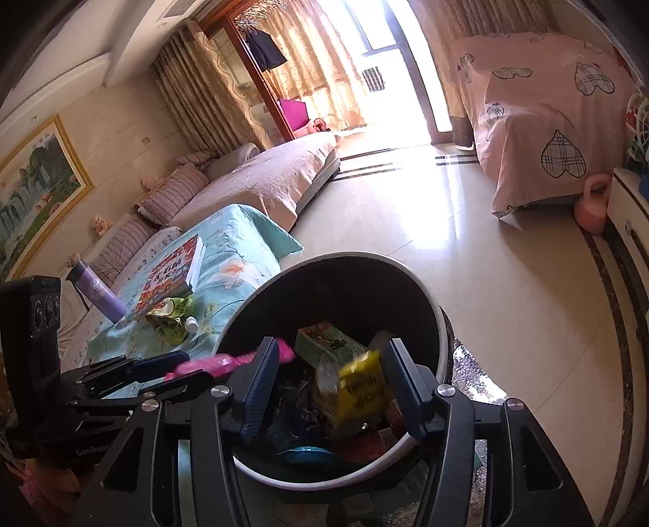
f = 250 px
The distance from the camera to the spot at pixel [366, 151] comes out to 211 cm.
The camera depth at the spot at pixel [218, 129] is 212 cm.
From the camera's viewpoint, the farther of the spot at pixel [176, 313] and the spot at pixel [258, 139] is the spot at pixel [258, 139].
